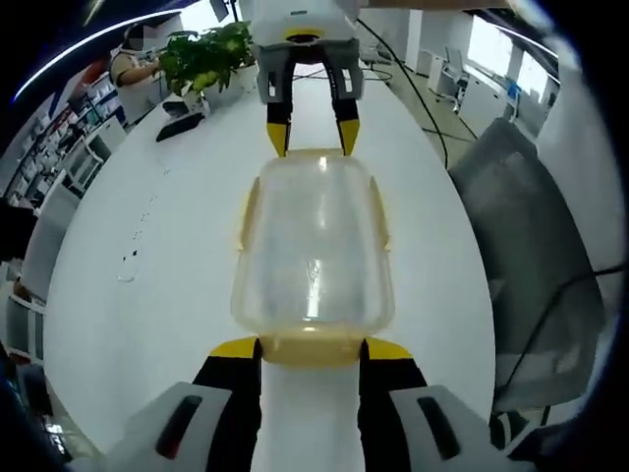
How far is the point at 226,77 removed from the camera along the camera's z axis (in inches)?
16.79

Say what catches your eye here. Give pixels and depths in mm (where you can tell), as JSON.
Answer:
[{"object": "potted plant", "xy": [206, 54]}, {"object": "side latches", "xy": [248, 208]}, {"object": "white table", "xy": [148, 257], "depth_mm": 272}]

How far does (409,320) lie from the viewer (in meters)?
0.211

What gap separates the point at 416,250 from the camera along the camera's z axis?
0.252 metres

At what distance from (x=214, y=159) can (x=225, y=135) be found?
3.87 inches

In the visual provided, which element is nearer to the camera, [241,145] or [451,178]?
[451,178]

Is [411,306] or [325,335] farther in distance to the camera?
[411,306]

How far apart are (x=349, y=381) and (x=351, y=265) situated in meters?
0.127

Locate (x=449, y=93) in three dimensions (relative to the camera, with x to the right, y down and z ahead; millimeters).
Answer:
(2078, -2246, 1951)

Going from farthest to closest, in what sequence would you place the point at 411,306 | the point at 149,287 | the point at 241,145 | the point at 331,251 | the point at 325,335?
the point at 241,145 → the point at 149,287 → the point at 411,306 → the point at 331,251 → the point at 325,335

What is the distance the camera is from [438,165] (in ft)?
1.090

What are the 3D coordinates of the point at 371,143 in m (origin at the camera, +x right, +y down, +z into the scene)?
(0.121, -0.199, 0.364)

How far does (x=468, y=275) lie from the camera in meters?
0.228

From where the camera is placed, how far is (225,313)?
0.747 feet

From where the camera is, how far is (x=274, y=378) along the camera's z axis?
19.0 cm

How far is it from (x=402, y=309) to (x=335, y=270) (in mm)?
102

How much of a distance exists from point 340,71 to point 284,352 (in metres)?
0.223

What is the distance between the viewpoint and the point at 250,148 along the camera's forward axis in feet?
1.230
